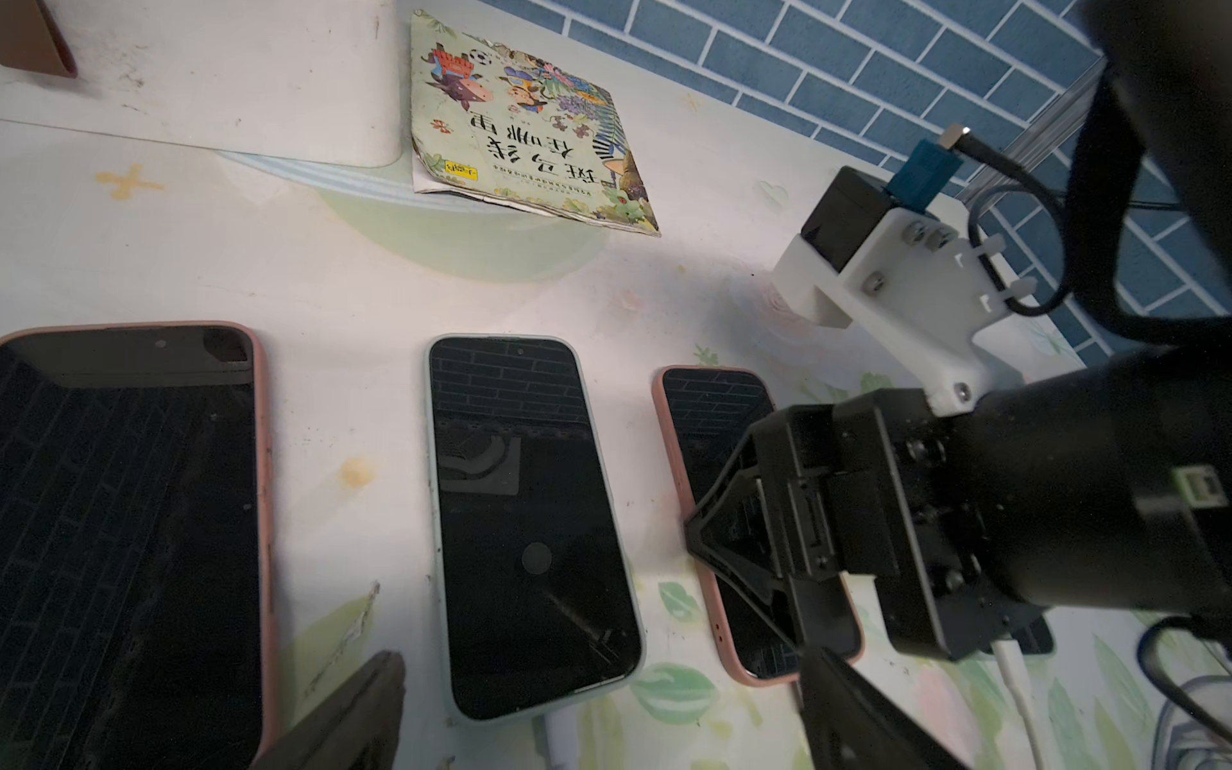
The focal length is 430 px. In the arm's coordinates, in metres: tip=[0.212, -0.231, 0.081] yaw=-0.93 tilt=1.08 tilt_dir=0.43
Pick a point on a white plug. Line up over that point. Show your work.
White plug: at (561, 731)
Going straight down, the gripper lands at: (530, 674)
Error right in the image ≈ 0.014 m
Error up in the image ≈ -0.015 m
Image right, in the arm's axes = (cos(yaw), sin(yaw)) = (cos(-0.93), sin(-0.93)) = (0.598, -0.802)
Image up, in the arm's axes = (-sin(yaw), cos(yaw)) = (0.802, 0.598)
Move = error right * image right + error up * image up = 0.014 * (0.598, -0.802) + (-0.015) * (0.802, 0.598) = (-0.004, -0.020) m
New position = tip + move = (0.212, -0.231) + (-0.004, -0.020) = (0.208, -0.251) m
Distance to move = sqrt((-0.004)^2 + (-0.020)^2) = 0.02040 m
Lined up before the move (within 0.02 m)? 0.02040 >= 0.02, so no
